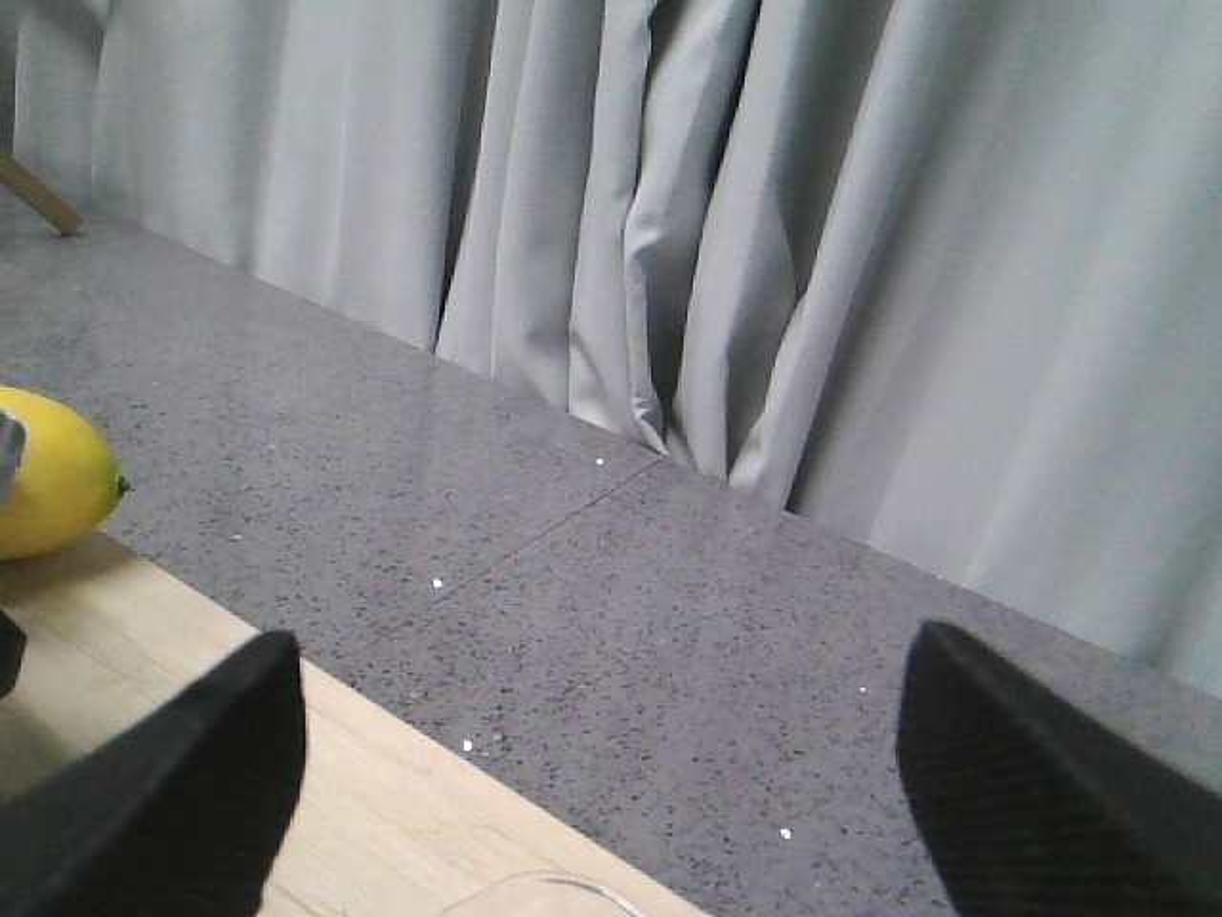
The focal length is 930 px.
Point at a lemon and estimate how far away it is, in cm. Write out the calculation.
Position in the image: (65, 488)
Endpoints: (63, 405), (63, 543)
Size in the image = 543 - 405 = 138 px
Physical size ≈ 5.0 cm
Depth = focal length × physical size / size in the image = 930 × 5.0 / 138 = 33.7 cm
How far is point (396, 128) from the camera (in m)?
0.657
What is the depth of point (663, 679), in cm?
40.7
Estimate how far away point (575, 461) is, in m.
0.584
